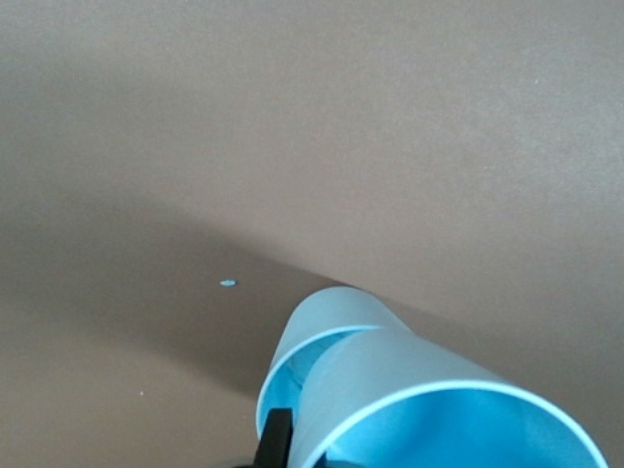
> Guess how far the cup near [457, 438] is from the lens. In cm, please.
17.9
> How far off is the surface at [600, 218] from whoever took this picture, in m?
0.255
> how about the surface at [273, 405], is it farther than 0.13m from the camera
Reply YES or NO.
YES
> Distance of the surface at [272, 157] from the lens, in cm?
24.6
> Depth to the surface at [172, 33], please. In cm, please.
23.3
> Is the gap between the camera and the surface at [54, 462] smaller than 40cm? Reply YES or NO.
YES
